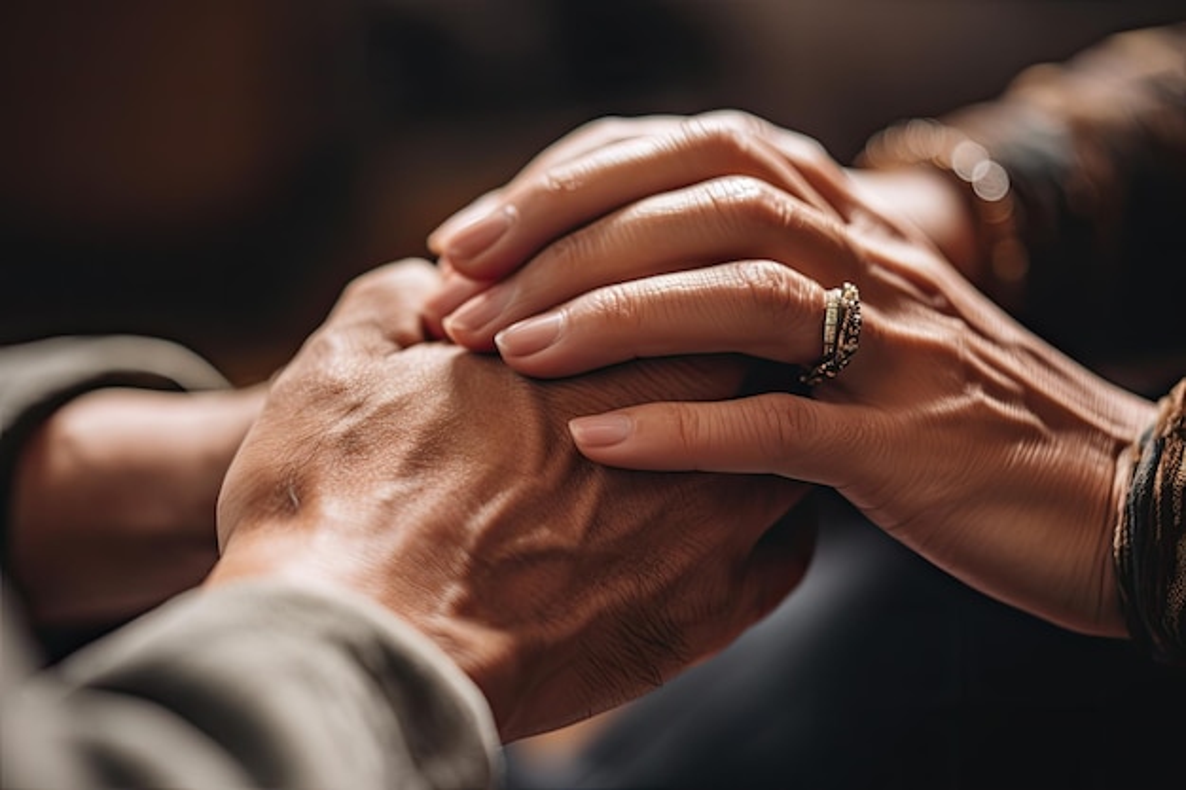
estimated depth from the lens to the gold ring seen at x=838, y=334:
38.4 centimeters
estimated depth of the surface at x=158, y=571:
46.6 centimeters
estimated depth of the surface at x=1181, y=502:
37.1 centimeters
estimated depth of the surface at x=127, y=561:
46.5 centimeters
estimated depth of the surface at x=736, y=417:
37.6 centimeters
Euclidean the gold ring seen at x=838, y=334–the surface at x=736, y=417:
2.7 centimeters
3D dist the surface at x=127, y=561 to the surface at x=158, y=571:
0.7 centimeters
